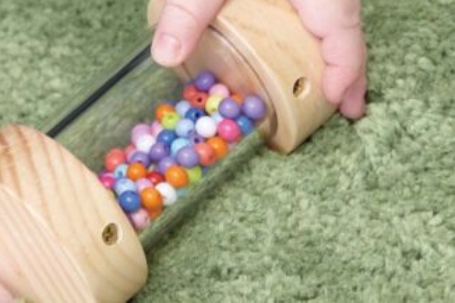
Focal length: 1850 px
Distance of the clear glass tube @ x=141, y=102 from camera < 100 cm? True or false?
Answer: true
Work out how far pixel x=295, y=69 is from the clear glass tube @ x=141, y=102. I need it in centimeters. Round it. Answer in a sentence.
Answer: Between pixel x=295, y=69 and the clear glass tube @ x=141, y=102, the distance is 7 cm.
How far is pixel x=144, y=173 from pixel x=406, y=32 (centimeters)? Round it. Answer in a sentence.
Answer: The Euclidean distance from pixel x=144, y=173 to pixel x=406, y=32 measures 13 cm.
